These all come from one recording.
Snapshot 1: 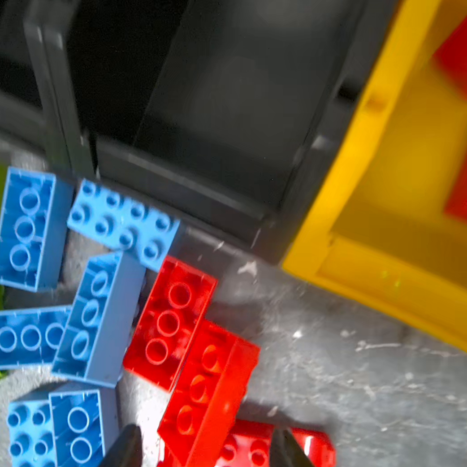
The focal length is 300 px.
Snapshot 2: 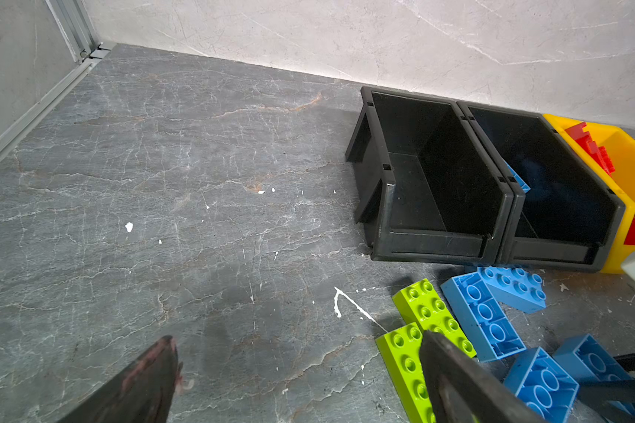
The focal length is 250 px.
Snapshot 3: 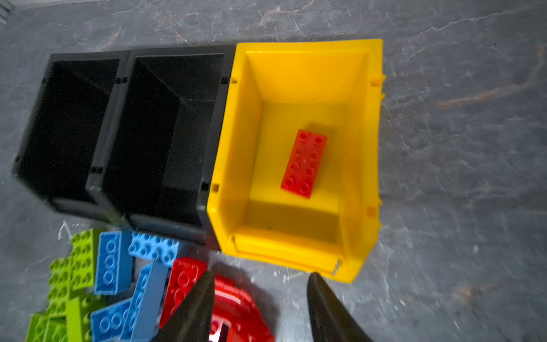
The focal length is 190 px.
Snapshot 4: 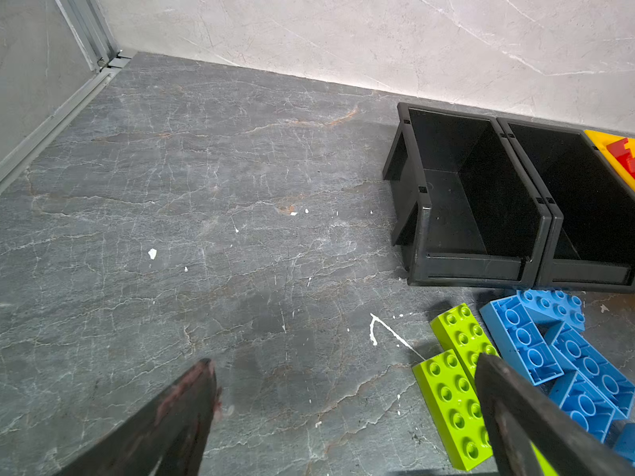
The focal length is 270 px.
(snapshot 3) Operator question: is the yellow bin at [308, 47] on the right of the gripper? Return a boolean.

true

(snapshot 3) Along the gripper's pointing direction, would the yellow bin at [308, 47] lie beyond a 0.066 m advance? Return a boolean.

true

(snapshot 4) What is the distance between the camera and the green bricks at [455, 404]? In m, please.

0.192

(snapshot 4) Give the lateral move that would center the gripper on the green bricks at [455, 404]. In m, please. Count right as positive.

0.078

